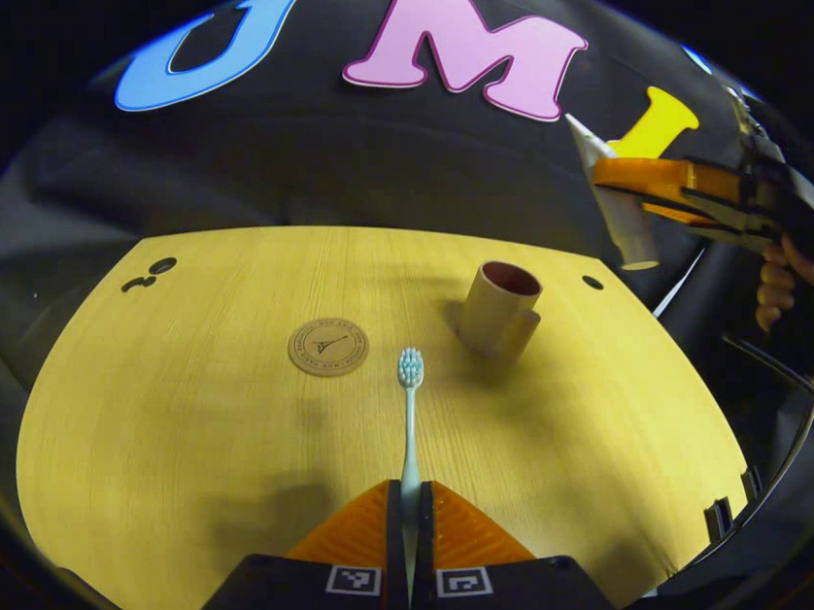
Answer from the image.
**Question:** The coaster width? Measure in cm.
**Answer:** It's about 9.0 centimeters across.

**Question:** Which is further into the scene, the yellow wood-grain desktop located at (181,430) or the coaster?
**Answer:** The coaster, I'd say.

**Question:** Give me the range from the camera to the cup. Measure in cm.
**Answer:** Depth: 31.3 centimeters.

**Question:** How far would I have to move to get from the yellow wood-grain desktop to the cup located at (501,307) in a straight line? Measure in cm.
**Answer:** roughly 34.7 centimeters

